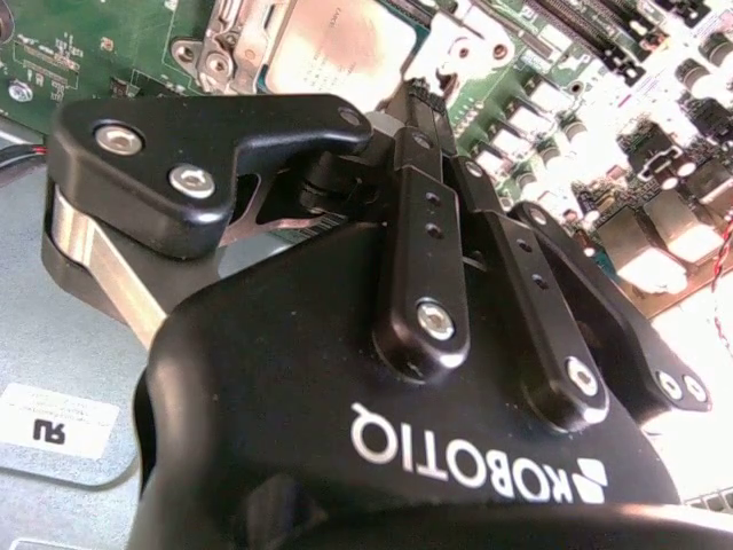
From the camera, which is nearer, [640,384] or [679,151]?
[640,384]

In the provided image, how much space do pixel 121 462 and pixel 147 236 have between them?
0.10 meters

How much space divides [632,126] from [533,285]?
128 millimetres

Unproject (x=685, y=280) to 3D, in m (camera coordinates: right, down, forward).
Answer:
(0.131, 0.003, 0.185)

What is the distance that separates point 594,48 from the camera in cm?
14.7

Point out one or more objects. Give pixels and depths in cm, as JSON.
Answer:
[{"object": "cpu", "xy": [340, 40], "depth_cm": 14.6}]

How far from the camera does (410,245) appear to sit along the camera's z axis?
75 mm

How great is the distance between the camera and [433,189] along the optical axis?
0.308 feet

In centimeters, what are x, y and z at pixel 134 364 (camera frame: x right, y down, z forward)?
(-7.7, 3.0, 15.0)

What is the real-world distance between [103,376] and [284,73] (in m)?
0.12

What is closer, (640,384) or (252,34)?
(640,384)

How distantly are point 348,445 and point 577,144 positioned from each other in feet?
0.53

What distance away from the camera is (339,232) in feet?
0.26

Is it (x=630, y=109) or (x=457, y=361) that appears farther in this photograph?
(x=630, y=109)

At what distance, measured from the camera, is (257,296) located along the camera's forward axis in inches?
2.42

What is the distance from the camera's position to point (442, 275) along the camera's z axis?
7.3cm

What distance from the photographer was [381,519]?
4.5cm

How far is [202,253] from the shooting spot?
0.233 ft
